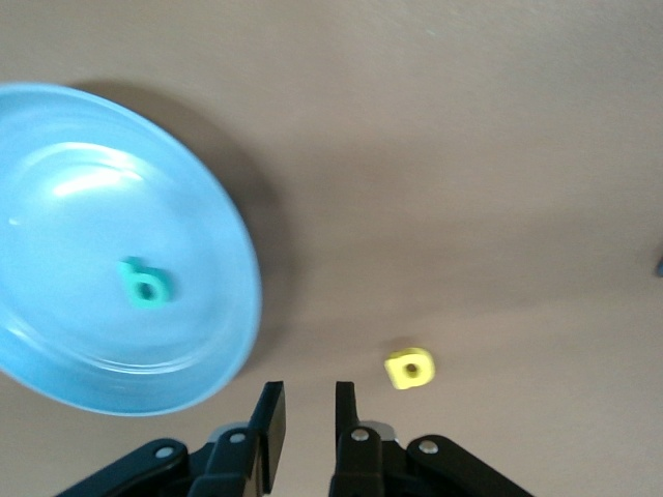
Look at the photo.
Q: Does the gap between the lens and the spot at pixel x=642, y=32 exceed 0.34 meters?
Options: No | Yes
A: No
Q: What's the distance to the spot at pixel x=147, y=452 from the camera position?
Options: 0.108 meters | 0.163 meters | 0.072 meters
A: 0.108 meters
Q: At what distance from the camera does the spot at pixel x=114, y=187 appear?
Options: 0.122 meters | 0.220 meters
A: 0.220 meters
